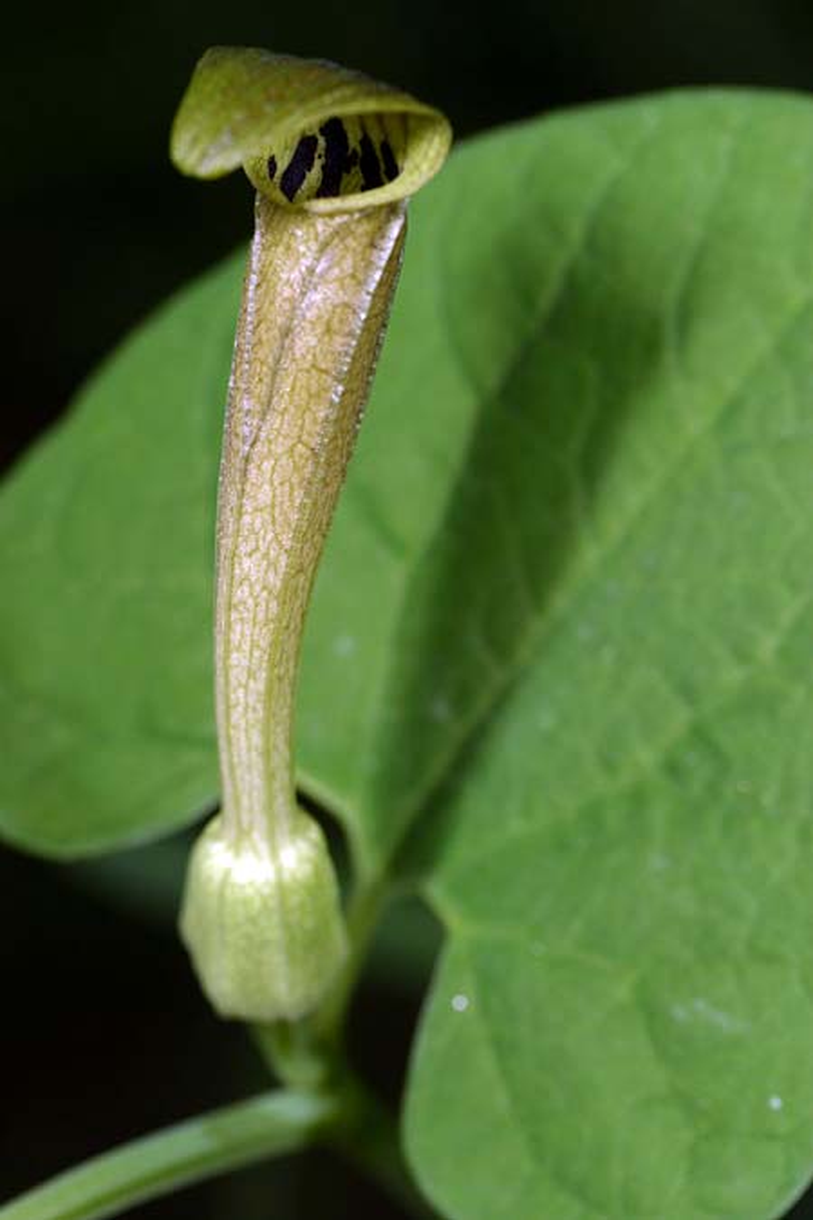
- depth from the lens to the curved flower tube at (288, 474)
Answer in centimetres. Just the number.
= 12.5
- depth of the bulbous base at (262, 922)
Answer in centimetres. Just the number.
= 13.9
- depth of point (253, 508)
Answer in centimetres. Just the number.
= 12.5
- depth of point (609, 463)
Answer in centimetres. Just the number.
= 15.7
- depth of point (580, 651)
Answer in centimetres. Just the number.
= 15.7
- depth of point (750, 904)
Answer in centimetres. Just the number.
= 14.1
